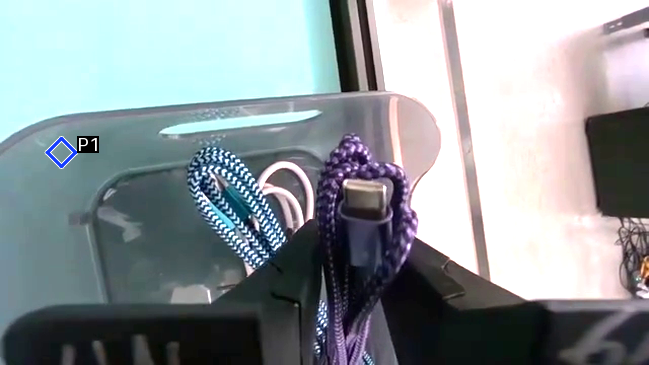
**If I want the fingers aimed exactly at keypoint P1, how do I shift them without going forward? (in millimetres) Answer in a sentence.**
For a straight-on approach to keypoint P1, shift the end effector 74 mm to the left and 35 mm up.

